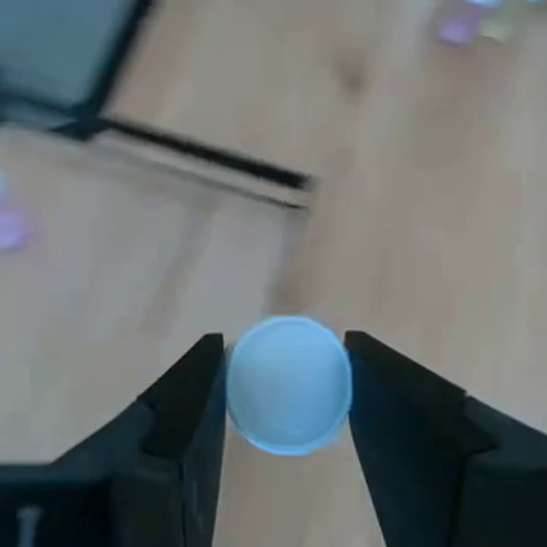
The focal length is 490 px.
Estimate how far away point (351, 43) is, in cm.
50.7
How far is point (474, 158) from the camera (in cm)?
46.9
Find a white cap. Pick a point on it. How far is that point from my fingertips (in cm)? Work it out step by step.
Where the fingertips would meet: pixel (281, 351), depth: about 10.9 cm
White cap: pixel (287, 377), depth: about 9.2 cm
Ahead = object depth - fingertip depth = 9.2 - 10.9 = -1.7 cm
Right of the fingertips: about 0.0 cm
Down from the fingertips: about 0.2 cm
Straight-line distance = sqrt(ahead^2 + right^2 + down^2) = sqrt((-1.7)^2 + 0.0^2 + 0.2^2) = 1.7 cm
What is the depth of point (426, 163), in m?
0.467
